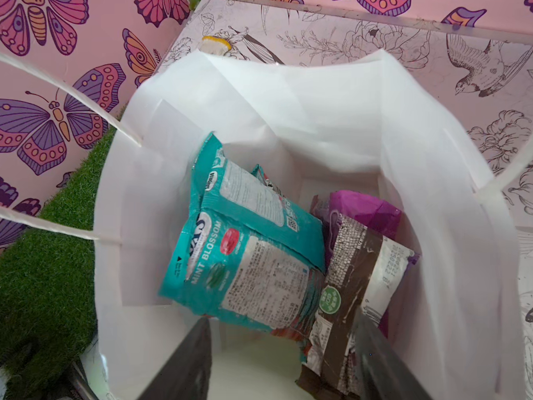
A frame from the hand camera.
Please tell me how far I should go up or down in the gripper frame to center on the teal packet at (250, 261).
The gripper's vertical error to the teal packet at (250, 261), expressed in its own frame, is 0.042 m down.
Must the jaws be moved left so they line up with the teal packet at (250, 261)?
Yes
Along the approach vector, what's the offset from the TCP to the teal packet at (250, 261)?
Measured along the approach axis, the fingertips are short of the teal packet at (250, 261) by 0.081 m.
